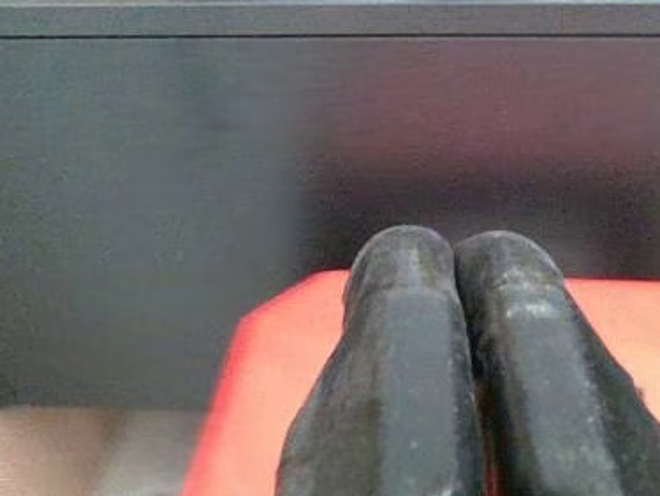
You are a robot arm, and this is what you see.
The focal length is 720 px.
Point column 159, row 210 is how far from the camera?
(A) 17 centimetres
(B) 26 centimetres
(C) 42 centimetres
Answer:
C
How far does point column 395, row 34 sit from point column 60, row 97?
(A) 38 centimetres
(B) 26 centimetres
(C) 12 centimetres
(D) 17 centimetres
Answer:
D
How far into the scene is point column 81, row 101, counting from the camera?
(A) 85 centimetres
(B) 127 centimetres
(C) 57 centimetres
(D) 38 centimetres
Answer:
D
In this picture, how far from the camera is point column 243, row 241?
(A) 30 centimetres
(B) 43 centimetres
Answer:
B
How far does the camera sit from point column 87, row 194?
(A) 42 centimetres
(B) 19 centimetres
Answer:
A
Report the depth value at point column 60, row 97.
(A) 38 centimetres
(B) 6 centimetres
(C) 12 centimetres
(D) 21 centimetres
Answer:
A
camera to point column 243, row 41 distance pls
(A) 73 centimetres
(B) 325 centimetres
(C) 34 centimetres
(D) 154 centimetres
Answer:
C
